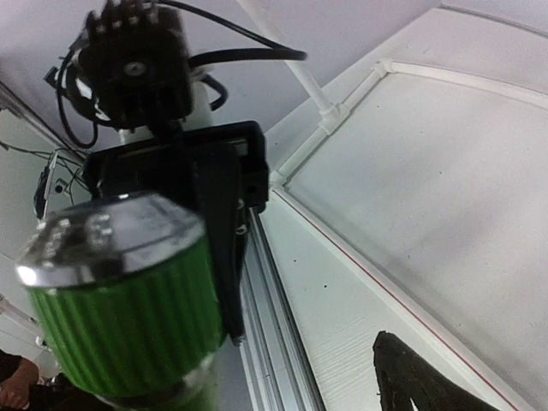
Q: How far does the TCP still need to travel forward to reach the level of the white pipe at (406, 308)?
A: 0.167 meters
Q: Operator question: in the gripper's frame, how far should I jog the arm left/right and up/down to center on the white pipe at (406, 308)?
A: right by 0.166 meters, down by 0.165 meters
